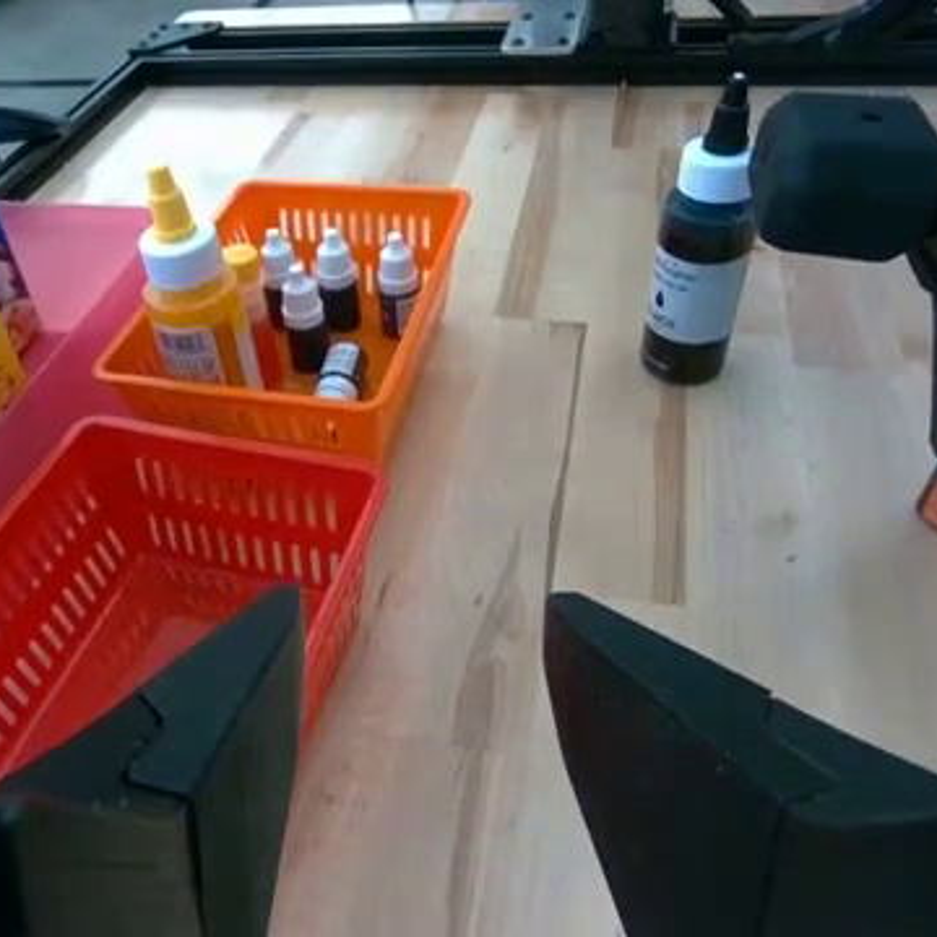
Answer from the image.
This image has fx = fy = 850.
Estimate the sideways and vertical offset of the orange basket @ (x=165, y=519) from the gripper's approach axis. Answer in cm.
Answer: Left 7.6 centimeters, down 6.1 centimeters.
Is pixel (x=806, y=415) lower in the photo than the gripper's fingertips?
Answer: No.
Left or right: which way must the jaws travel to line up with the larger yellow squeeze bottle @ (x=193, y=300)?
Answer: Left.
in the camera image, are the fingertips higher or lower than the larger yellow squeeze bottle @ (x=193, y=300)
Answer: Lower.
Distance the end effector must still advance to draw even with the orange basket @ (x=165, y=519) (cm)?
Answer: ~18.2 centimeters.
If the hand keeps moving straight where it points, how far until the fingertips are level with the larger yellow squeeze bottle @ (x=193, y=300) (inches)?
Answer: ~7.9 inches.
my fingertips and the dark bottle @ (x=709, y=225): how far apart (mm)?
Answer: ~257 millimeters.
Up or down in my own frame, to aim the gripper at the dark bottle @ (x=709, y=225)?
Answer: Up.
